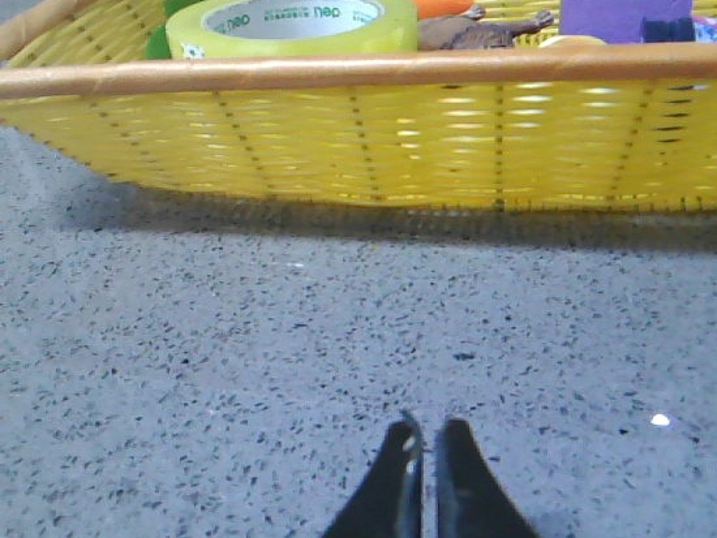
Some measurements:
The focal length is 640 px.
Question: Knock the purple block at pixel (627, 16) into the tape at pixel (290, 24): which way does the tape at pixel (290, 24) go on camera, left or right?
Answer: left

Question: Which side, right or left, should the arm veer to deliberately nudge the purple block at pixel (627, 16)?
Answer: right

Question: Reading the camera's view from left to right, is the gripper reached before the tape at pixel (290, 24)?
Answer: no

